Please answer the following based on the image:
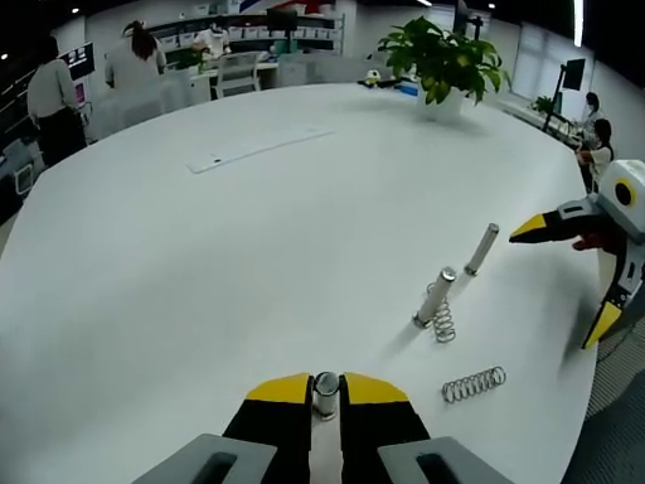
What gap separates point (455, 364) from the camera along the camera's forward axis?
0.17 meters

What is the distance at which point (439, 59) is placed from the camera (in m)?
0.55

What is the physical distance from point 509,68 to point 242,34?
4911mm

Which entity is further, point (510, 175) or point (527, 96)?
point (527, 96)

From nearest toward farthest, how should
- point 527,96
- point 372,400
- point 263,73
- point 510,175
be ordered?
point 372,400
point 510,175
point 263,73
point 527,96

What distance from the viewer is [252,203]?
12.47 inches

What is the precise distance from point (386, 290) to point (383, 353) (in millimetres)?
60

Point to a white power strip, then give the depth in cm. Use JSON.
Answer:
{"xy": [260, 149], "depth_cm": 44.8}

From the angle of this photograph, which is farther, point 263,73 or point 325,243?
point 263,73

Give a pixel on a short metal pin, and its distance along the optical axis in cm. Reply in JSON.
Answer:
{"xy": [326, 395], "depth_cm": 10.8}

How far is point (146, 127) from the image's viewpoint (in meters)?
0.65

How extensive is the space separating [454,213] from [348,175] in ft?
0.52

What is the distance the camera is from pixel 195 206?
31.1 cm

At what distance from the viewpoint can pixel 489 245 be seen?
213 mm

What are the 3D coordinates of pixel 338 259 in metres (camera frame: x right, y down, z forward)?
(0.015, 0.016, 0.250)

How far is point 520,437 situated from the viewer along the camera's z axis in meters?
0.11

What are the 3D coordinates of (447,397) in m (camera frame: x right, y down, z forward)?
(0.087, 0.108, 0.149)

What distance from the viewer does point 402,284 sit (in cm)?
22.8

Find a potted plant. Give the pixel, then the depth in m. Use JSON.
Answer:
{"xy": [445, 62], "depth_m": 0.547}

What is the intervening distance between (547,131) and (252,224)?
295.2cm
